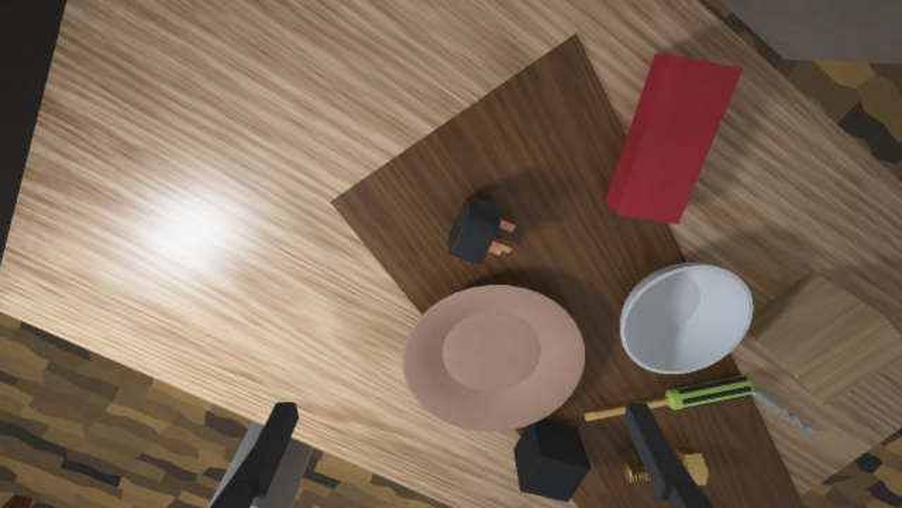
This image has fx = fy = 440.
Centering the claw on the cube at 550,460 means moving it 8.5 cm right and 24.1 cm down.
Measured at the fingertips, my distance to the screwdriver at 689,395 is 36.7 cm.
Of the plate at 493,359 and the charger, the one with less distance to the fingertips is the charger.
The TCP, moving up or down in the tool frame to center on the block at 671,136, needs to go 4.7 cm up.
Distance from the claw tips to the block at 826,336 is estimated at 35.0 cm.
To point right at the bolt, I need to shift 23.3 cm right and 27.5 cm down.
